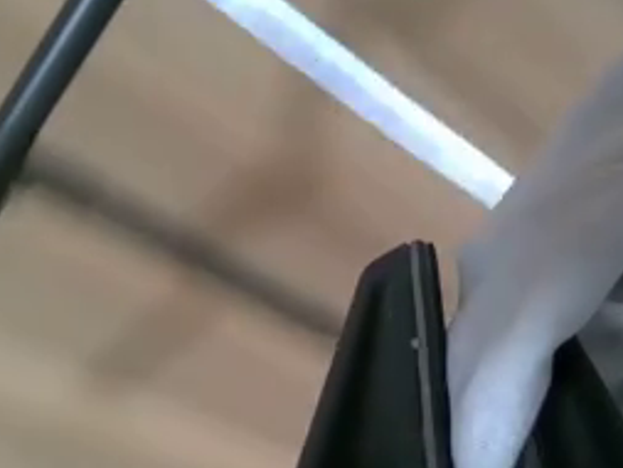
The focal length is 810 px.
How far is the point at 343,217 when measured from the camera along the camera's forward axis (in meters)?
0.843

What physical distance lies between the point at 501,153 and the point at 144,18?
0.378 meters

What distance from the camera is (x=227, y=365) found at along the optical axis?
34.55 inches

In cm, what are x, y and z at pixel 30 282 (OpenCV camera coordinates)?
(-25.9, 4.6, 77.7)

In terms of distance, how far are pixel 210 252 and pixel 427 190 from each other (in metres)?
0.230

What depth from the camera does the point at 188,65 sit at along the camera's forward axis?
73.1 centimetres

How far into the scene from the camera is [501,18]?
2.591 feet

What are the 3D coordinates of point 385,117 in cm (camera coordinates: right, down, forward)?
(7.3, -11.1, 78.3)

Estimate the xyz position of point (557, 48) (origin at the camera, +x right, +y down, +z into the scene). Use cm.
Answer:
(25.0, -18.8, 81.5)

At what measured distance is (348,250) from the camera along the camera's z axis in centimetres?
85.7

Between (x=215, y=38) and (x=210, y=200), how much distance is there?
0.156 m

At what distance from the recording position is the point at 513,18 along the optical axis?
31.15 inches

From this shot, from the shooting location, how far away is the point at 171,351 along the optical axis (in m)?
0.850

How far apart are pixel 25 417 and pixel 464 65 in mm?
566

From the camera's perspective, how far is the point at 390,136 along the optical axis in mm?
796

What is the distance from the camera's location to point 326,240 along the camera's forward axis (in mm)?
850

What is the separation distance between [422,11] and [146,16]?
250 millimetres

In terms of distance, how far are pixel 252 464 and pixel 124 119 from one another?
0.432m
